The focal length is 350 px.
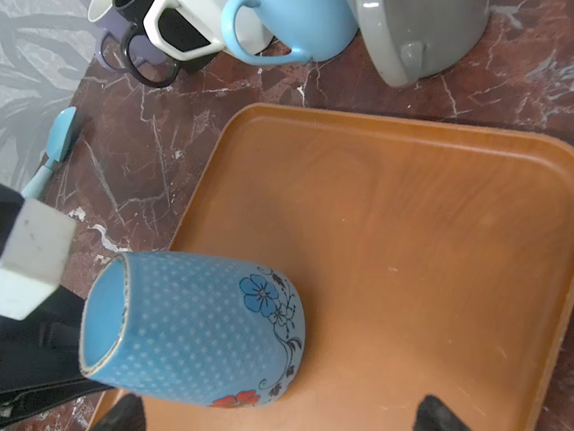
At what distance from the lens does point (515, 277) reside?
17.9 centimetres

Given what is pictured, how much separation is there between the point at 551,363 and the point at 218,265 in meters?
0.157

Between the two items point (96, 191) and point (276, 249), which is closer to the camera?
point (276, 249)

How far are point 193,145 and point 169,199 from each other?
2.35 inches

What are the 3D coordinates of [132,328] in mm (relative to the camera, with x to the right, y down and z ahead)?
(-68, 46, 150)

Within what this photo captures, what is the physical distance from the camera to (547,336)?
0.533ft

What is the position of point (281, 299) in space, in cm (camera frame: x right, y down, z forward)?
(-0.4, 4.6, 20.2)

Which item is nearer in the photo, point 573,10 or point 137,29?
point 573,10

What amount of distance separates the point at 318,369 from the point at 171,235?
19.3cm

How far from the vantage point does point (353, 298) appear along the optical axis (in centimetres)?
21.9

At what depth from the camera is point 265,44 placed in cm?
34.1

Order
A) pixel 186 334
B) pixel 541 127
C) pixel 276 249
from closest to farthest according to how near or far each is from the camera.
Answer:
pixel 186 334, pixel 541 127, pixel 276 249

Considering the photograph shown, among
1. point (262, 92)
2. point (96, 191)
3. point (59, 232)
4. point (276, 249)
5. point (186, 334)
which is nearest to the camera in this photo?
point (59, 232)

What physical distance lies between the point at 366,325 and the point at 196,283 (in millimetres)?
103

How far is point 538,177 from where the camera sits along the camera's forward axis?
0.188 m

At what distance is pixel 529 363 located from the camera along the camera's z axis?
0.165 m

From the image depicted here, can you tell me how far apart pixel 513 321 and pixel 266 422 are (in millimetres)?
153

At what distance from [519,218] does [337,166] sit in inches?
4.56

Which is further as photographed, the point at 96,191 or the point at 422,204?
the point at 96,191

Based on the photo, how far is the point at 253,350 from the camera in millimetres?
181

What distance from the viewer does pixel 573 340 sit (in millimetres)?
163

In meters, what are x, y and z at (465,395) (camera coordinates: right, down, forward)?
(0.086, 0.082, 0.174)

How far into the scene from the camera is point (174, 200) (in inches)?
13.94
